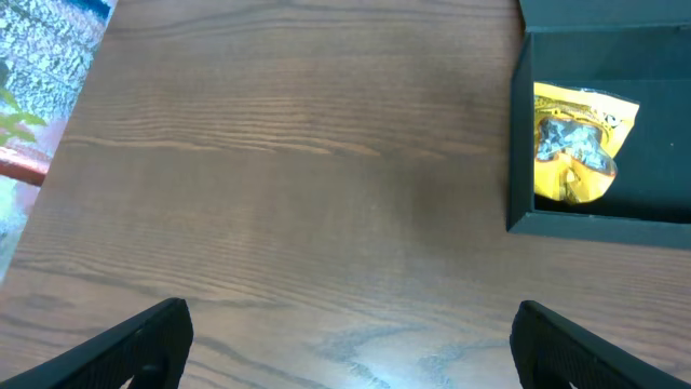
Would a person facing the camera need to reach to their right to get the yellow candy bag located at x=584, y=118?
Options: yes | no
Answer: no
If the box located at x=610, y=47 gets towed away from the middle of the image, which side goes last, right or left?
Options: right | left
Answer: left
